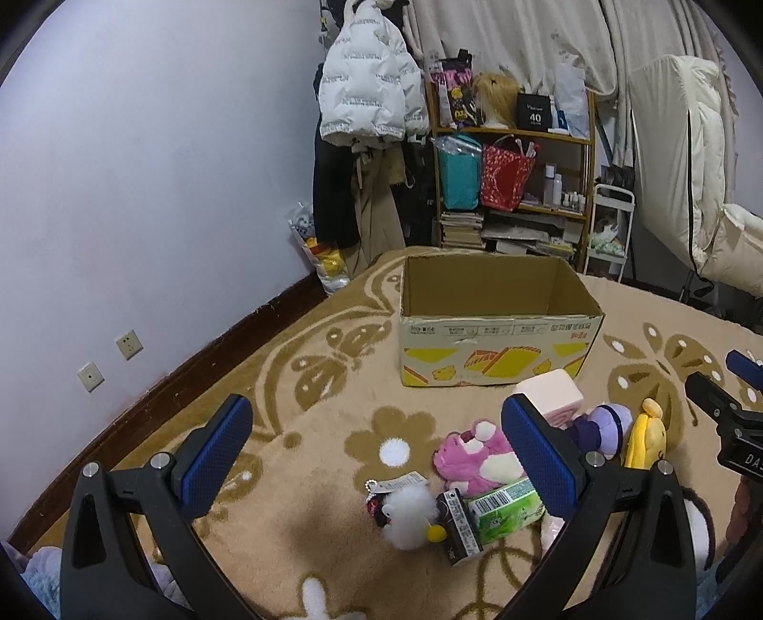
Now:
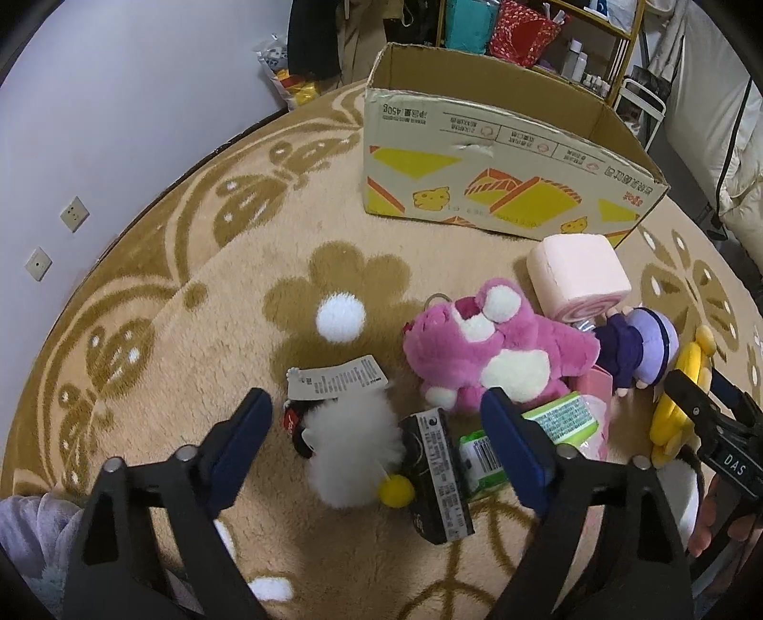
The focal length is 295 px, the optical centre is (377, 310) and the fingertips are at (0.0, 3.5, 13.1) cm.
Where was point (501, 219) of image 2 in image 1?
[490, 377]
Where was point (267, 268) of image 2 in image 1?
[343, 424]
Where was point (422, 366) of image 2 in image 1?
[445, 470]
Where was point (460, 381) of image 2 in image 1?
[468, 476]
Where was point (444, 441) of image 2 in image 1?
[459, 504]
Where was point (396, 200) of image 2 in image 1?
[422, 376]
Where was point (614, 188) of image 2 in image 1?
[561, 335]
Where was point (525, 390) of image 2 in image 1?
[508, 474]
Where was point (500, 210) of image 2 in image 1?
[488, 371]
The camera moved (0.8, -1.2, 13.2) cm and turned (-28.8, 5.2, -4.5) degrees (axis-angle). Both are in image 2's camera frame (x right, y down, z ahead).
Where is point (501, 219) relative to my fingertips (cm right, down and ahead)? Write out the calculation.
Match in image 1: (490, 377)
Lens distortion: large, but it has little effect on this depth
Corrected for the turn = (490, 377) rotated by (28.8, -5.2, 4.5) degrees = (461, 233)
Disparity in x = 461 - 501 = -40 px
Pixels from centre = 461 - 377 = 84 px
Depth = (focal length * move right - pixels from centre * move ahead) / disparity = (295 * 0.8 - 84 * 13.2) / (-40) = (236 - 1108.8) / (-40) = -872.8 / (-40) = 21.8 cm
Right of the camera: about 10.2 cm
Down from the camera: about -7.5 cm
From the fingertips = (right, down, depth) - fingertips = (10.2, -7.5, 21.8) - (0.0, 3.5, 13.1) = (10.2, -11.0, 8.7) cm
Would the fingertips close on that exact spot? no
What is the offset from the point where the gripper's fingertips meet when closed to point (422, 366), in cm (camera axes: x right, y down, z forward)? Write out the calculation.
Match in image 1: (445, 470)
Lens distortion: too large to triangulate
Estimated depth: about 14.5 cm
Right of the camera = (x - centre x) * depth / focal length = (422 - 377) * 14.5 / 295 = 2.2 cm
Down from the camera = (y - centre y) * depth / focal length = (366 - 310) * 14.5 / 295 = 2.8 cm
From the fingertips = (right, down, depth) - fingertips = (2.2, 2.8, 14.5) - (0.0, 3.5, 13.1) = (2.2, -0.7, 1.4) cm
Would the fingertips close on that exact spot? no
